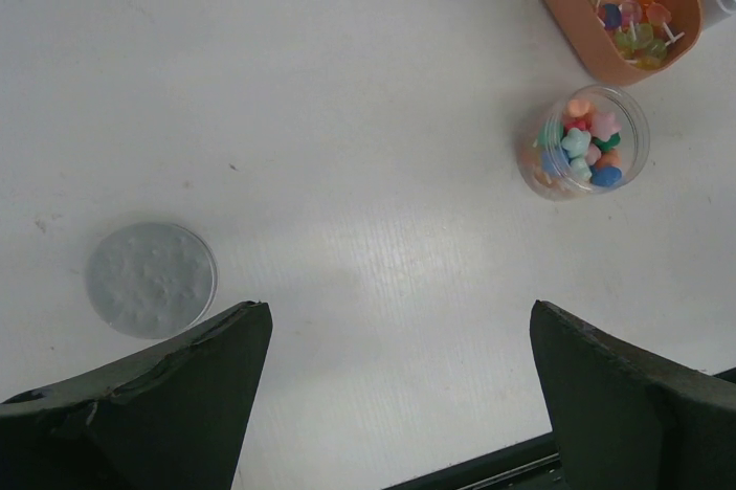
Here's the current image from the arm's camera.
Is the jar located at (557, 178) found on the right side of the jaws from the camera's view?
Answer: yes
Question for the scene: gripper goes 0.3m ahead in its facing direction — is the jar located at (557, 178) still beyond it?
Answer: no
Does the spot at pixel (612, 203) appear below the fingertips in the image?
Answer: no
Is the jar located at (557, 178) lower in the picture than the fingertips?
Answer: no
